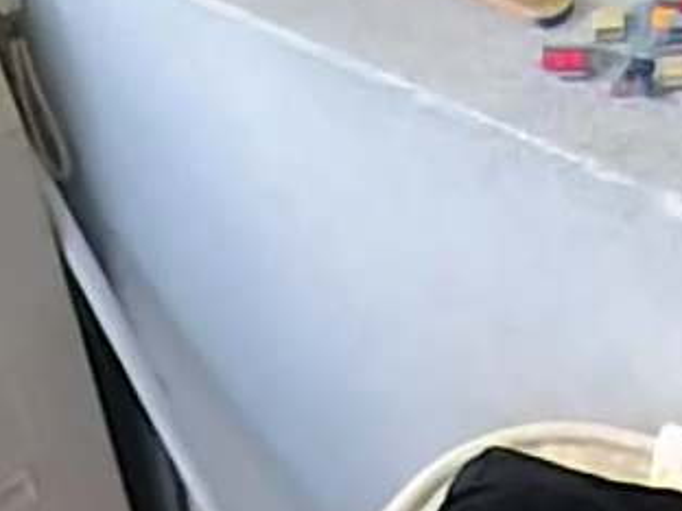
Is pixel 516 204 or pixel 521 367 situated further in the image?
pixel 521 367

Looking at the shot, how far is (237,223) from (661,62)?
0.318 m

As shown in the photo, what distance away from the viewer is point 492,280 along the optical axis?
2.551 ft

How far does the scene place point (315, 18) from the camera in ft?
2.558

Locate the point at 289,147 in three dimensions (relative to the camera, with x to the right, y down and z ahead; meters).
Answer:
(-0.030, -0.063, 0.843)

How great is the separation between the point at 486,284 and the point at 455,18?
149mm

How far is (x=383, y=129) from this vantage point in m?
0.769

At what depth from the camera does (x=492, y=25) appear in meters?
0.773

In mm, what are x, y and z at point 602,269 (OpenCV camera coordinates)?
(129, 7, 706)

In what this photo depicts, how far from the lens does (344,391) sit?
0.950 metres

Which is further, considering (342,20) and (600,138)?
(342,20)

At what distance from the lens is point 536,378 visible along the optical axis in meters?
0.799

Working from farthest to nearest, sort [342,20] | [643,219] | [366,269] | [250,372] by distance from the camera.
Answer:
[250,372]
[366,269]
[342,20]
[643,219]

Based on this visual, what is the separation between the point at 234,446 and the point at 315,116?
354mm

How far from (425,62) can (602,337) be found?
0.172 m

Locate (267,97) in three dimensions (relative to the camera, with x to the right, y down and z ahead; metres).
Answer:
(-0.042, -0.091, 0.829)

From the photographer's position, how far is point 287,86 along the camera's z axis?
0.807 m

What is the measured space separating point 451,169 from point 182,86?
220 millimetres

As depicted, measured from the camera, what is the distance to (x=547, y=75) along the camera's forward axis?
731 mm

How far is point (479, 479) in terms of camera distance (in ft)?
2.096

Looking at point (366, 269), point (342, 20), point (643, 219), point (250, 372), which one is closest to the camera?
point (643, 219)

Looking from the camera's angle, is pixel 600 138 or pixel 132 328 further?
pixel 132 328

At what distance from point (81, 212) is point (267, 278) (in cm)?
17.2
